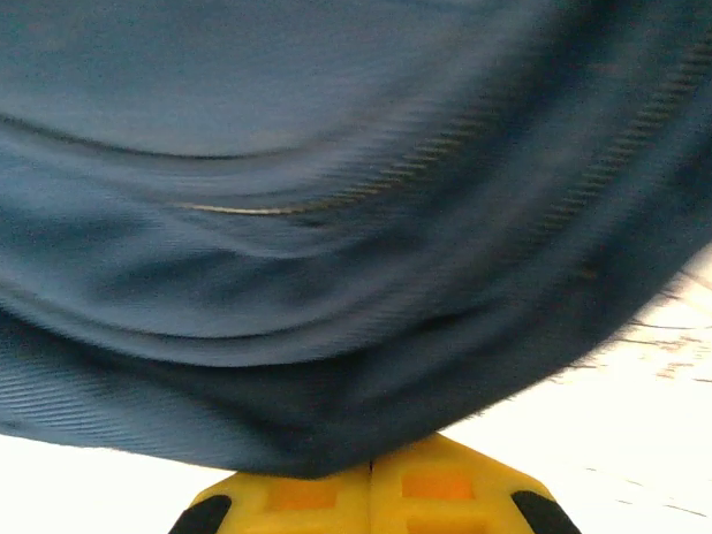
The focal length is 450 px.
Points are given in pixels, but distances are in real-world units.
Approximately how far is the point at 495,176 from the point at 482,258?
24mm

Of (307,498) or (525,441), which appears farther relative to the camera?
(525,441)

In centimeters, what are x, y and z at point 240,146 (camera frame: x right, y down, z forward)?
(-3.6, -3.7, 13.9)

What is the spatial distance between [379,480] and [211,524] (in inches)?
0.94

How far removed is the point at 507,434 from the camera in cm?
15.5

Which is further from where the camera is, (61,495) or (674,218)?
(61,495)

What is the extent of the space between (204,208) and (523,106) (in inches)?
4.00

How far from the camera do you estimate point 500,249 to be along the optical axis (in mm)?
132

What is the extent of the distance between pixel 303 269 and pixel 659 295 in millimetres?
111

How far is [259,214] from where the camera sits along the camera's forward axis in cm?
14.2

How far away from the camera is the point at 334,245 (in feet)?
0.454

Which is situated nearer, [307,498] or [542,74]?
[307,498]

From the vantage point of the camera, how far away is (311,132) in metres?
0.134

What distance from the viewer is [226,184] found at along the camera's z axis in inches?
5.58

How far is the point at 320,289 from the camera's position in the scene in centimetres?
13.6

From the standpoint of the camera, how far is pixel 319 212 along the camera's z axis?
0.454 feet

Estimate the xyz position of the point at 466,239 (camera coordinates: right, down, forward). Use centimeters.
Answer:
(3.2, -0.8, 13.2)

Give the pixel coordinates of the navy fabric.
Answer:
(338,282)
